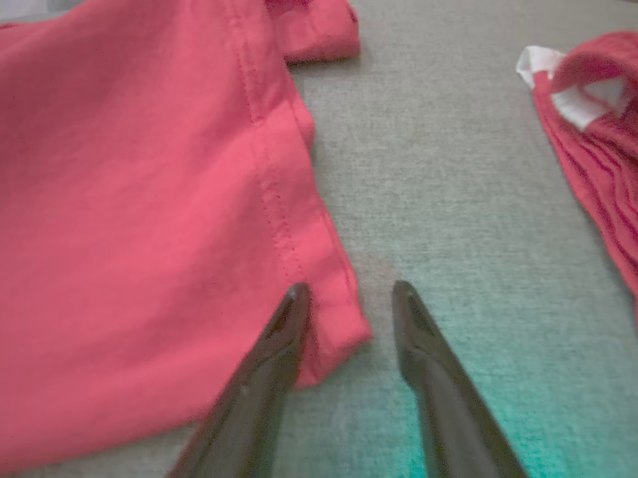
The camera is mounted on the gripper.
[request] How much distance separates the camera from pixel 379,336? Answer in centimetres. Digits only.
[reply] 9
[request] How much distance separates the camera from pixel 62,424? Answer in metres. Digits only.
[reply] 0.09
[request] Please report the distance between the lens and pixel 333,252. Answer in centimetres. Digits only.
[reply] 11
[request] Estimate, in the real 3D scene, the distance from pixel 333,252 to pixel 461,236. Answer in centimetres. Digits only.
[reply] 4
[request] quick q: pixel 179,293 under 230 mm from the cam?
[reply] yes
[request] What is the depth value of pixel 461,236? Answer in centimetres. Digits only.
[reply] 11
